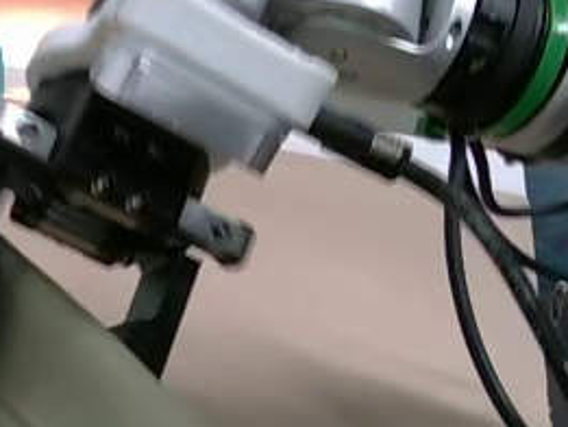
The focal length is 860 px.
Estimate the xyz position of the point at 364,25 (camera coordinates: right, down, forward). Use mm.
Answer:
(25, -60, 283)

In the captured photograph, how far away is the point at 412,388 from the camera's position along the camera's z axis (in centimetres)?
42.6

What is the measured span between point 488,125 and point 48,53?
0.158 metres

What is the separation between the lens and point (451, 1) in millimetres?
291

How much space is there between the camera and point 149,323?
280 millimetres

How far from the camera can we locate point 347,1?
0.893 ft

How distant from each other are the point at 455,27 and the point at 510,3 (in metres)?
0.023

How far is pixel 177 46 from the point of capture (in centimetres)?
21.0

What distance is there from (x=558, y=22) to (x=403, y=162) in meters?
0.073

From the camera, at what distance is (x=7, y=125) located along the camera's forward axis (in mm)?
229

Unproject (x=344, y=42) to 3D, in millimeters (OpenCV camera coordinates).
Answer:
(19, -55, 286)

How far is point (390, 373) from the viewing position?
434 millimetres

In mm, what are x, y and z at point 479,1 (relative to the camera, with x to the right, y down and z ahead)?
(64, -70, 297)

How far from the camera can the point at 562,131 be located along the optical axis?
321 mm

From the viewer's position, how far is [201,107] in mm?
217
